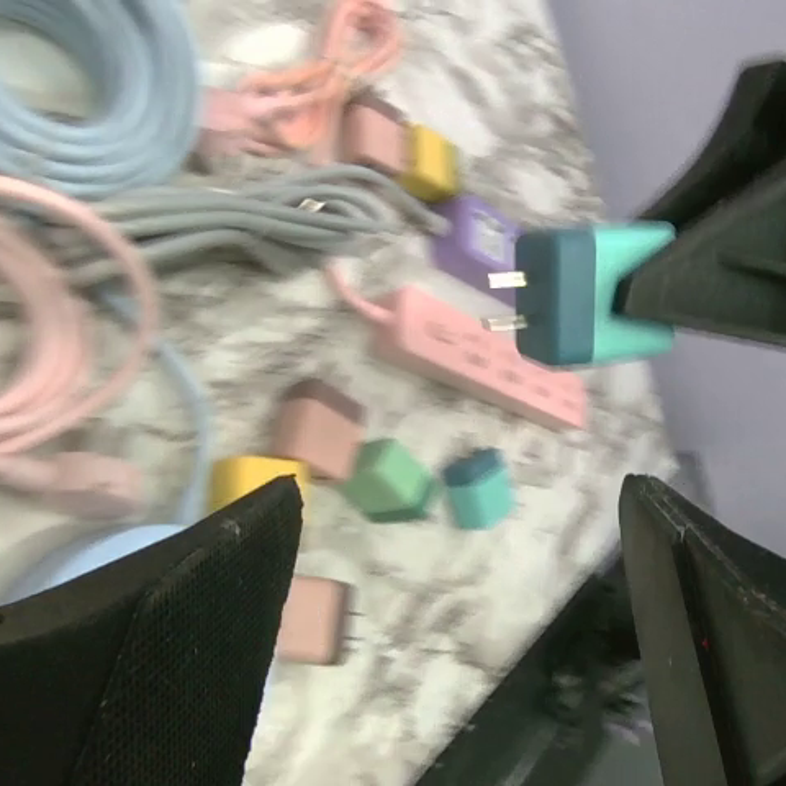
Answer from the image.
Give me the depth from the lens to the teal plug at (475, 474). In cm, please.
46.7
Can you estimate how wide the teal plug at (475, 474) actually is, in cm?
4.4
